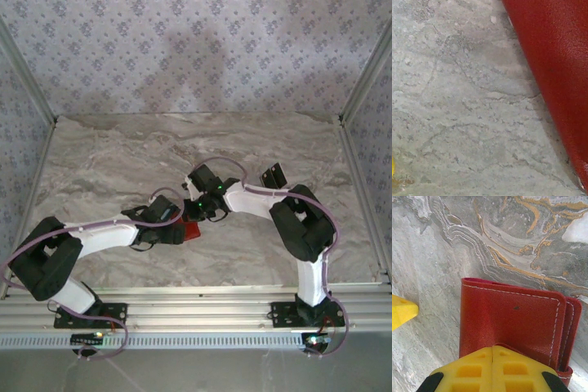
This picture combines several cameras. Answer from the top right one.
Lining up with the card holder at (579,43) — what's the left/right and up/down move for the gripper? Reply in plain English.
2.9 centimeters right and 4.4 centimeters up.
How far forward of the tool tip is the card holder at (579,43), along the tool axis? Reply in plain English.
Around 0.9 centimeters forward.
